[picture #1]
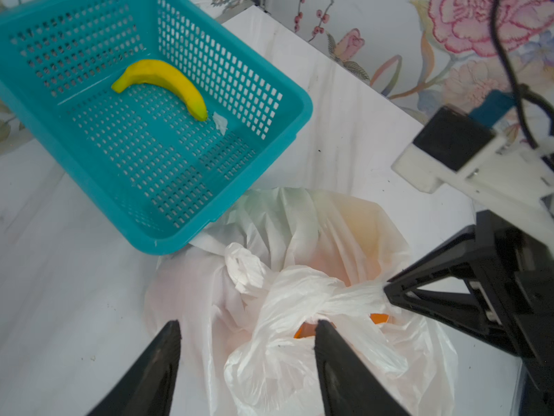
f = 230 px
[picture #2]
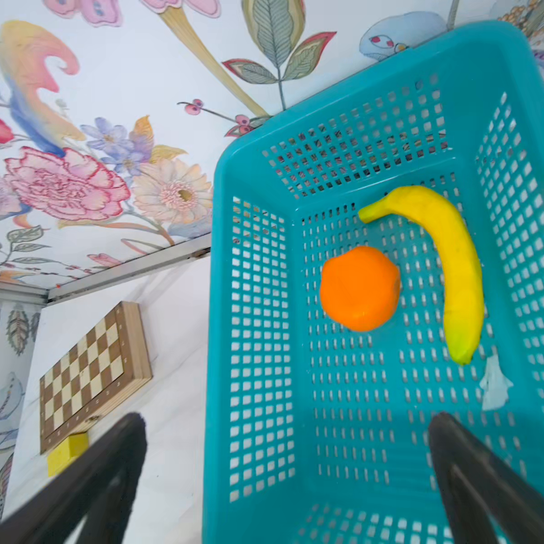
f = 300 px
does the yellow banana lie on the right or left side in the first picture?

left

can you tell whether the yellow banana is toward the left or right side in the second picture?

right

